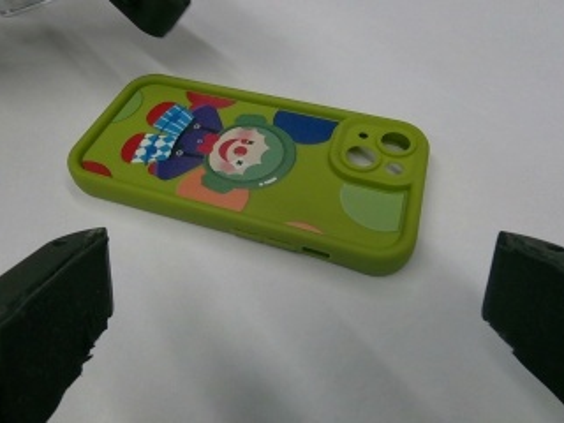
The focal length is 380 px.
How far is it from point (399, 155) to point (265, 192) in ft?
0.195

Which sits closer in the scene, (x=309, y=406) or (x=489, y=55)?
(x=309, y=406)

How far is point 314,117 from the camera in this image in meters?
0.182

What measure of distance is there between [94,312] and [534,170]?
0.607 ft

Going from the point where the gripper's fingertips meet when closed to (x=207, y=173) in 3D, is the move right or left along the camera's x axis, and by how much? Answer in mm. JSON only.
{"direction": "left", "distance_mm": 34}

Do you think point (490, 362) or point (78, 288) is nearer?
point (78, 288)

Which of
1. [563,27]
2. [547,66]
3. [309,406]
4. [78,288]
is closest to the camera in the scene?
[78,288]

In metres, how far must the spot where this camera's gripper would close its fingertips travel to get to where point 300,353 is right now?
0.045

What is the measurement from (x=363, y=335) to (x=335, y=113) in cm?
10.0

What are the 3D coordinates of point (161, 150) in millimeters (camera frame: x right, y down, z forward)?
(-54, -27, 169)

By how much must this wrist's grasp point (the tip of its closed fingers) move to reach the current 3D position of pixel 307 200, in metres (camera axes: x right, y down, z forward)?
(0.008, -0.011, 0.041)

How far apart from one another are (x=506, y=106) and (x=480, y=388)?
0.144m

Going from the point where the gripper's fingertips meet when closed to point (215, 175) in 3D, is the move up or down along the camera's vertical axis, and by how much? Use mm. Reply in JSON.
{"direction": "up", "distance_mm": 22}

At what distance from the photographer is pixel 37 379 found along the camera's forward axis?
6.0 cm

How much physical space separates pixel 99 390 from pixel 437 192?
5.93 inches

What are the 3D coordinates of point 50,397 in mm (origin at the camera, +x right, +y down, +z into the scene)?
(-40, 32, 64)

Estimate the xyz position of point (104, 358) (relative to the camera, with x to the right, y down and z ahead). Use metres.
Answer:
(-0.061, 0.050, 0.127)

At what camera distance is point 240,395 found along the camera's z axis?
0.121 metres

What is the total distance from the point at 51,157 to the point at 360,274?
155 mm

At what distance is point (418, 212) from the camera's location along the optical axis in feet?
0.493

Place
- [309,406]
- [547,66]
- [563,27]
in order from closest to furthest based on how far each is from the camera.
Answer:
[309,406]
[547,66]
[563,27]

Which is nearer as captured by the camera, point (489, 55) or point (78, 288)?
point (78, 288)

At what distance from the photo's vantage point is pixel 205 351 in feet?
0.424

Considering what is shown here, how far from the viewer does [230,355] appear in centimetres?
12.9

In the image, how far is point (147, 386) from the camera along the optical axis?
122mm

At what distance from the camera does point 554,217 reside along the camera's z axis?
0.530 feet

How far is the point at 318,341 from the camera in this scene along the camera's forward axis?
0.132 m
